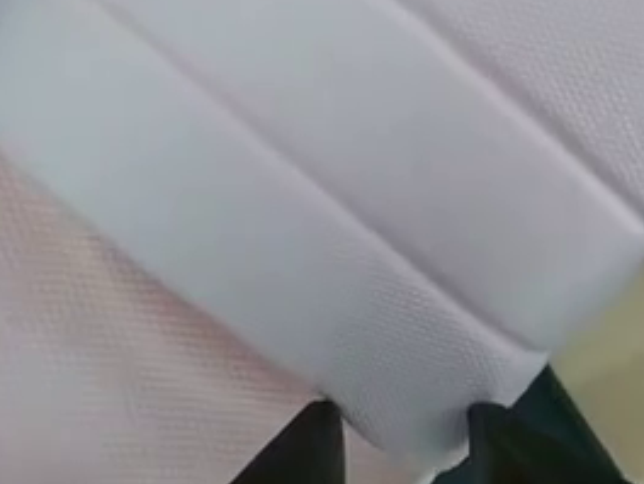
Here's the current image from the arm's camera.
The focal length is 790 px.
1. Give me the direct distance from the surface at (66, 74) to the surface at (565, 458). Answer in inches. Digits only.
3.3
2. The surface at (565, 3) and the surface at (183, 83): distance, in inches? Digits only.
2.1
3. Compute the depth of the surface at (66, 74) in camera coordinates. Answer in inches. Digits only.
4.4
